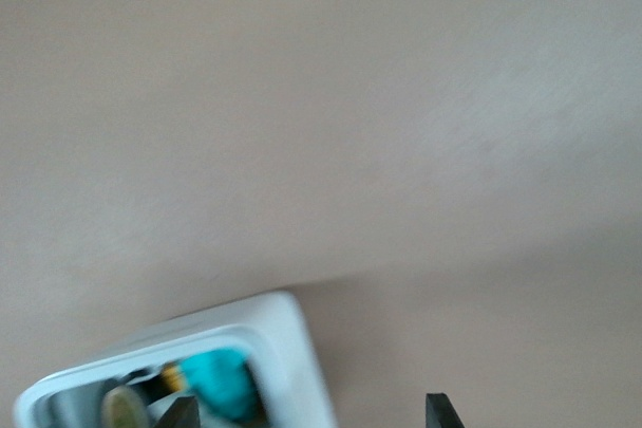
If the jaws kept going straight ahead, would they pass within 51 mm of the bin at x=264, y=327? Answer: Yes
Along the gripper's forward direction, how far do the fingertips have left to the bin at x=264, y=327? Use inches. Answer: About 2.7 in
